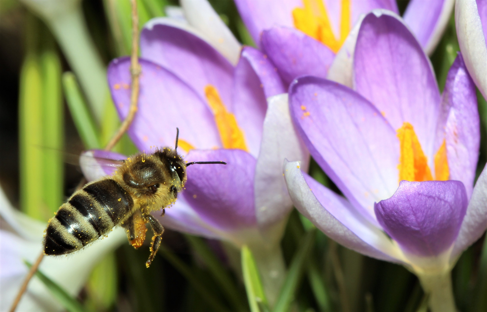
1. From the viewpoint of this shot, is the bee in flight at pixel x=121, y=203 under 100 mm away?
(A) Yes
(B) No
A
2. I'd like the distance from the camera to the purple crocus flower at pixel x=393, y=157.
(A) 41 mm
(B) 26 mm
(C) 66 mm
C
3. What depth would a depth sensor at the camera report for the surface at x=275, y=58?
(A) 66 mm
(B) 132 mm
A
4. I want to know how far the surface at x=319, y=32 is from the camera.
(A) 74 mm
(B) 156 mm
A
